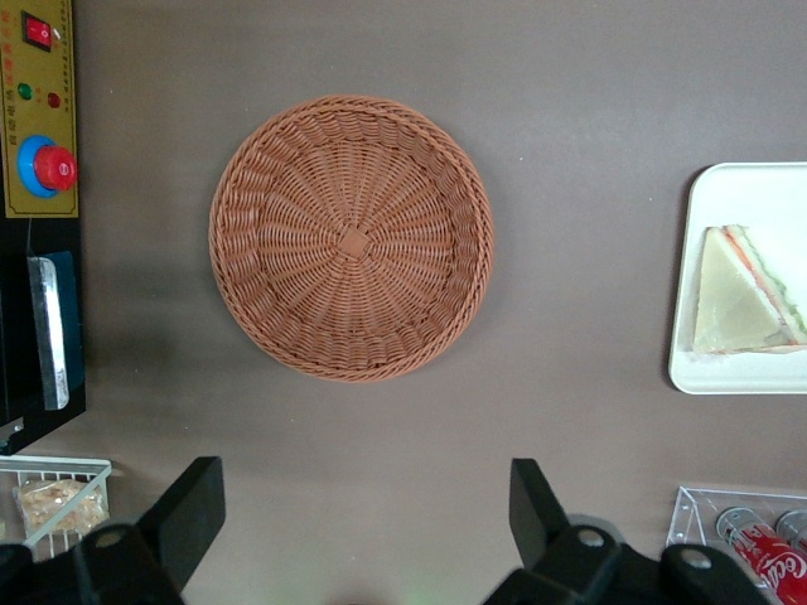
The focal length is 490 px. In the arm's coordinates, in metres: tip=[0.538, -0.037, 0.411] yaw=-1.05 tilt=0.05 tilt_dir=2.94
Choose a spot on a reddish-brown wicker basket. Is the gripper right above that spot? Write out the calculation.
Reddish-brown wicker basket: at (349, 238)
Going straight down, the gripper lands at: (405, 284)
Gap right in the picture ≈ -0.061 m
Gap up in the picture ≈ 0.052 m
Picture right, in the arm's axes = (cos(yaw), sin(yaw)) = (cos(-1.05), sin(-1.05)) = (0.498, -0.867)
Picture up, in the arm's axes = (-sin(yaw), cos(yaw)) = (0.867, 0.498)
Move = gap right × picture right + gap up × picture up = -0.061 × (0.498, -0.867) + 0.052 × (0.867, 0.498) = (0.015, 0.079) m
Goal = tip + move = (0.538, -0.037) + (0.015, 0.079) = (0.553, 0.042) m
Length of the move = √(0.015² + 0.079²) = 0.080 m
Lined up (within 0.02 m)? 0.080 ≥ 0.02, so no
